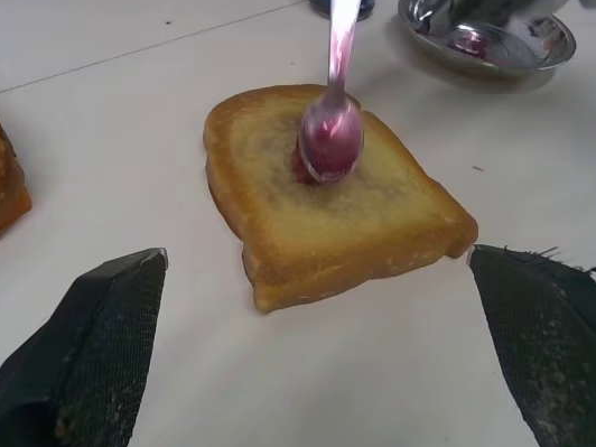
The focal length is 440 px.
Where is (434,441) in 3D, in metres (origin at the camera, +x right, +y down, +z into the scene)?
(0.050, 0.081, 0.166)

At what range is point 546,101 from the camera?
0.34 meters

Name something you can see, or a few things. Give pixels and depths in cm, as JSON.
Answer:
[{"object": "dark purplish-red glossy jam", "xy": [299, 166], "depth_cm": 23.1}]

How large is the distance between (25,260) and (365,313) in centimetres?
16.0

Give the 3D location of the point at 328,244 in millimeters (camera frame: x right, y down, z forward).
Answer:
(13, 9, 199)

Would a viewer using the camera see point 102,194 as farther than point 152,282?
Yes

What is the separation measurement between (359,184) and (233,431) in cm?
12.8

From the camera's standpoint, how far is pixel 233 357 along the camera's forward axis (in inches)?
7.32

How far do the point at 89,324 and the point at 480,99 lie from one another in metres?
0.33

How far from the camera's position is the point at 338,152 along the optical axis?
20.0 centimetres

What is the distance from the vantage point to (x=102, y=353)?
0.221 ft

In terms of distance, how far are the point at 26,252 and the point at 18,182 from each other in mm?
35

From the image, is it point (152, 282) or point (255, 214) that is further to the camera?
point (255, 214)

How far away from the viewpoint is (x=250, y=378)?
18.1cm

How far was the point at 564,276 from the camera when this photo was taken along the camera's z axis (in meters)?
0.08

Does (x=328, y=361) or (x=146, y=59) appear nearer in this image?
(x=328, y=361)

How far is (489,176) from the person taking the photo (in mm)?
277

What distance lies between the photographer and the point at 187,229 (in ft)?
0.74
